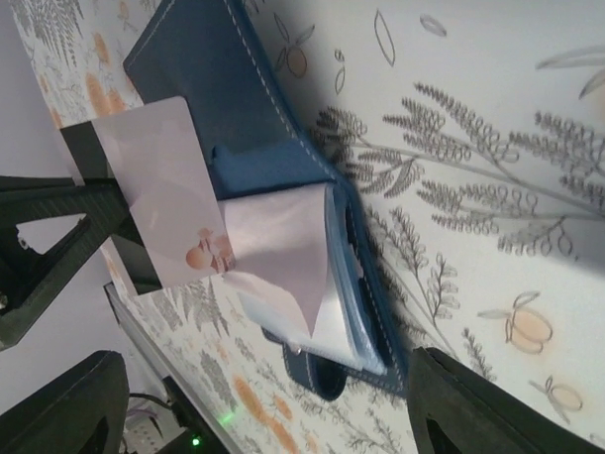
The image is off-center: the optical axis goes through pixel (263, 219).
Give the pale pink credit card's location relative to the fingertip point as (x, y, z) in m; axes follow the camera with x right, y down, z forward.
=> (-0.049, -0.068, 0.076)
